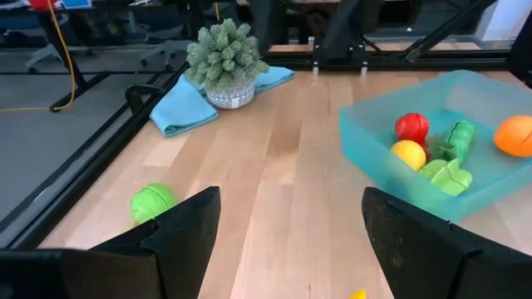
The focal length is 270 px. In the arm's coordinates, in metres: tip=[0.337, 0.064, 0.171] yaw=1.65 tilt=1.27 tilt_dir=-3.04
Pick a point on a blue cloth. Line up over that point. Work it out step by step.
Blue cloth: pixel (184, 111)
Where the gripper would land: below the picture
Gap right in the picture ~ -0.177 m
Gap up in the picture ~ 0.361 m
Picture right, in the arm's axes = (cos(yaw), sin(yaw)) = (cos(1.65), sin(1.65)) = (-0.079, 0.997)
Picture up, in the arm's axes = (-sin(yaw), cos(yaw)) = (-0.997, -0.079)
Move = gap right * picture right + gap up * picture up = -0.177 * (-0.079, 0.997) + 0.361 * (-0.997, -0.079) = (-0.346, -0.205) m
Target = tip + move = (0.337, 0.064) + (-0.346, -0.205) = (-0.009, -0.141) m
Distance to move = sqrt((-0.346)**2 + (-0.205)**2) = 0.402 m
Lined up already (within 0.02 m)? 0.402 >= 0.02, so no
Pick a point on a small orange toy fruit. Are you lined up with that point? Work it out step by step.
Small orange toy fruit: pixel (512, 138)
Where the gripper would land: below the picture
Gap right in the picture ~ 0.299 m
Gap up in the picture ~ 0.213 m
Picture right, in the arm's axes = (cos(yaw), sin(yaw)) = (cos(1.65), sin(1.65)) = (-0.079, 0.997)
Picture up, in the arm's axes = (-sin(yaw), cos(yaw)) = (-0.997, -0.079)
Move = gap right * picture right + gap up * picture up = 0.299 * (-0.079, 0.997) + 0.213 * (-0.997, -0.079) = (-0.236, 0.281) m
Target = tip + move = (0.337, 0.064) + (-0.236, 0.281) = (0.101, 0.345) m
Distance to move = sqrt((-0.236)**2 + 0.281**2) = 0.367 m
Lined up (within 0.02 m)? 0.367 >= 0.02, so no
